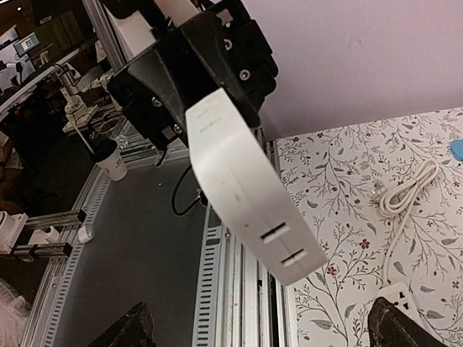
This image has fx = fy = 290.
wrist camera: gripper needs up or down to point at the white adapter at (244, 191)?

Up, toward the white adapter at (244, 191).

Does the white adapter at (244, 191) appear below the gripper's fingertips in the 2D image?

No.

